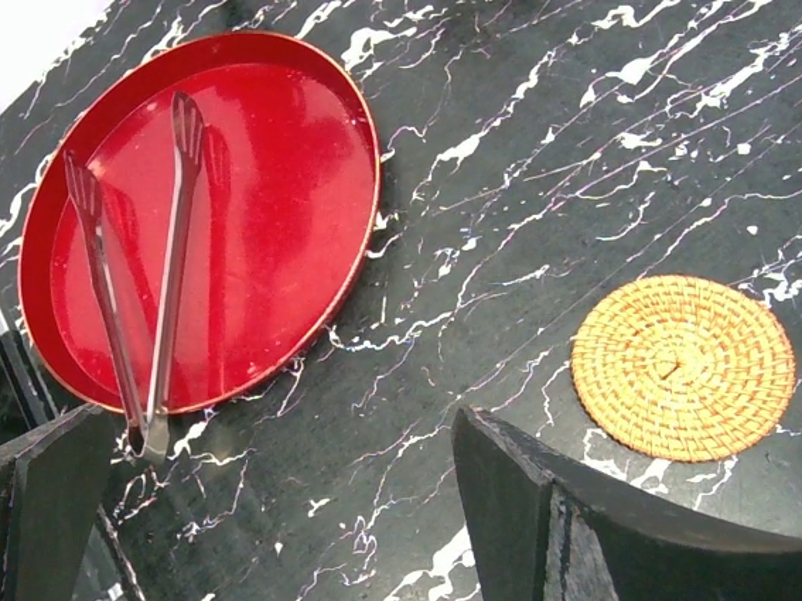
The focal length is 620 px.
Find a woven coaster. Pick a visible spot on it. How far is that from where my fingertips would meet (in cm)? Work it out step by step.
Where the fingertips would meet: pixel (278, 418), depth ≈ 14.9 cm
Woven coaster: pixel (682, 352), depth ≈ 31.2 cm
Ahead = object depth - fingertip depth = 31.2 - 14.9 = 16.3 cm
Right of the fingertips ≈ 19.8 cm
Down from the fingertips ≈ -1.4 cm
Straight-line distance = √(ahead² + right² + down²) = √(16.3² + 19.8² + (-1.4)²) = 25.7 cm
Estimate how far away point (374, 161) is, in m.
0.389
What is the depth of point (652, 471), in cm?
30.8
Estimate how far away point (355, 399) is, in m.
0.379
